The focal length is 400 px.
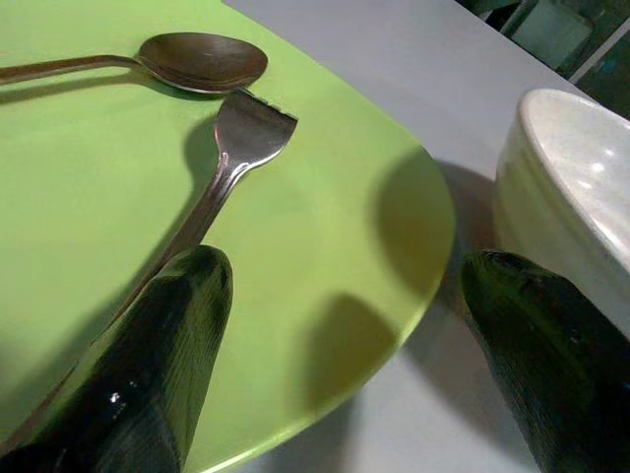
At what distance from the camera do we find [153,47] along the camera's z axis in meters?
0.156

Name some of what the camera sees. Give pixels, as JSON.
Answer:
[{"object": "white ribbed ceramic bowl", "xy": [576, 188]}]

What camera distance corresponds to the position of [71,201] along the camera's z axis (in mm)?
109

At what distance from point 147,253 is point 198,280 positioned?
35 millimetres

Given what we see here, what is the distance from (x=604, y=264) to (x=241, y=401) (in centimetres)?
8.7

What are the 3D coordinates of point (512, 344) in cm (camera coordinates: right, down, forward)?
(3.9, 2.2, 7.9)

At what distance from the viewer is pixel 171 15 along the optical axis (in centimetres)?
17.7

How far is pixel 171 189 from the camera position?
0.409 feet

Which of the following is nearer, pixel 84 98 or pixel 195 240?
pixel 195 240

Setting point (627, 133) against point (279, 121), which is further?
point (627, 133)

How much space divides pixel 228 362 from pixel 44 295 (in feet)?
0.146

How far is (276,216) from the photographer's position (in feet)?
0.436

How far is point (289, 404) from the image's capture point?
0.091 meters

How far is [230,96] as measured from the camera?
0.132 metres

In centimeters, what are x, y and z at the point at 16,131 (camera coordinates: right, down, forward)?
(-8.5, -2.8, 11.5)

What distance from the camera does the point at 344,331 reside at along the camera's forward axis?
110 millimetres

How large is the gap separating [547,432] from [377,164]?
11.3cm
